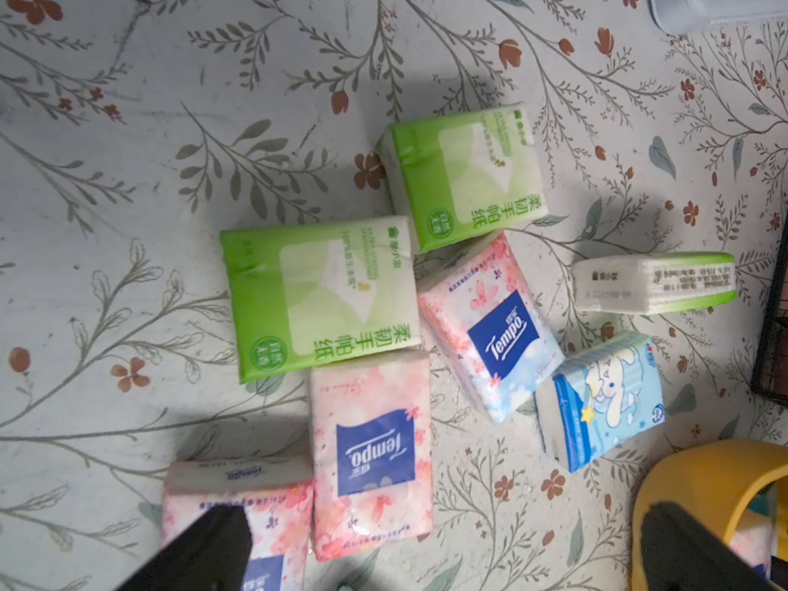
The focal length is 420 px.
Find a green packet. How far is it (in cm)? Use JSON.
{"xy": [323, 295], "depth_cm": 16.3}
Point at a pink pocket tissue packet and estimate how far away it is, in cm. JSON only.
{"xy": [499, 345], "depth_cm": 19.9}
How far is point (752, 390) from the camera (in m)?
0.34
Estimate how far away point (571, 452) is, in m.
0.23
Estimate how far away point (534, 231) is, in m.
0.24
